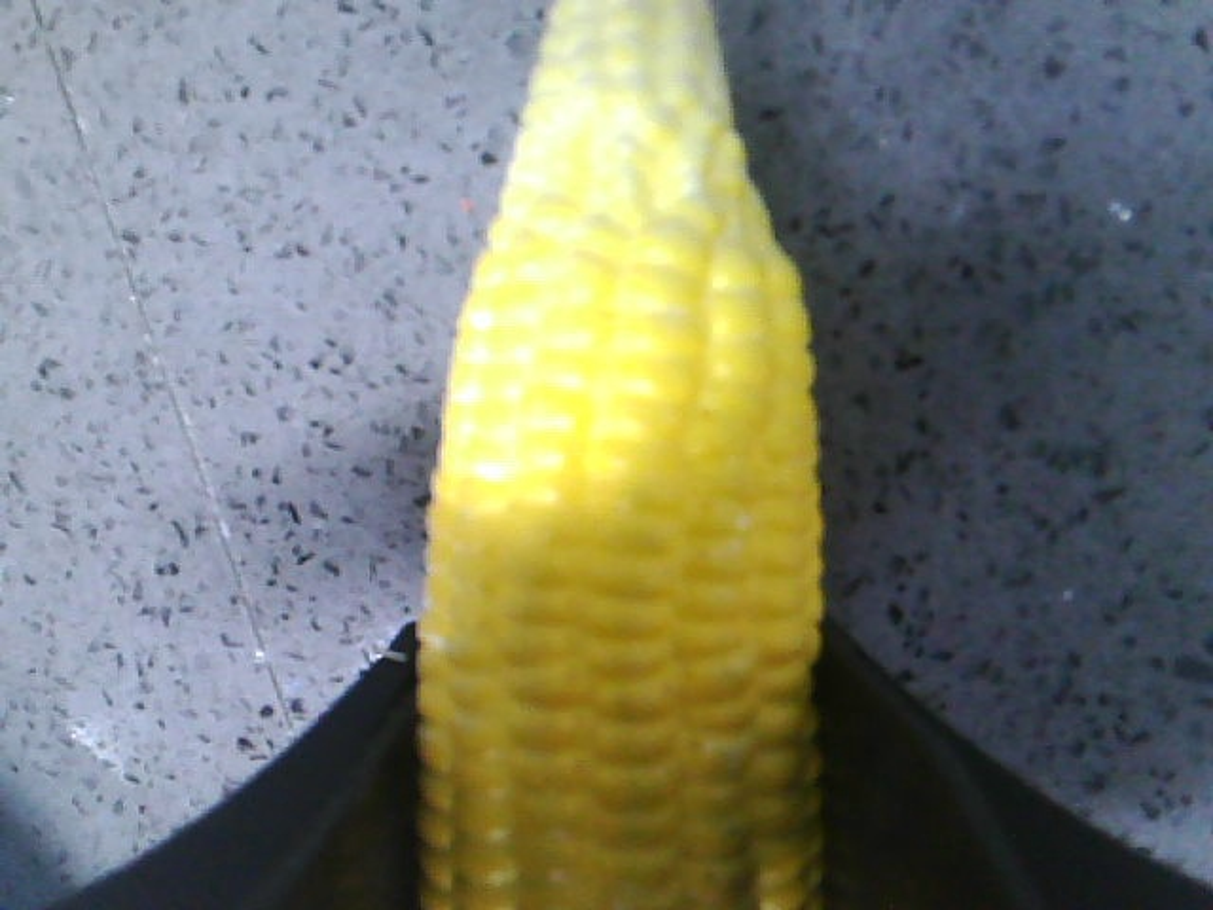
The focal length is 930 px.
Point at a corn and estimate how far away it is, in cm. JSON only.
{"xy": [620, 620], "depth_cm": 8.4}
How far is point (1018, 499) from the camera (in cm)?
11.8
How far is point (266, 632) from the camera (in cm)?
14.1
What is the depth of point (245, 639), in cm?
14.2
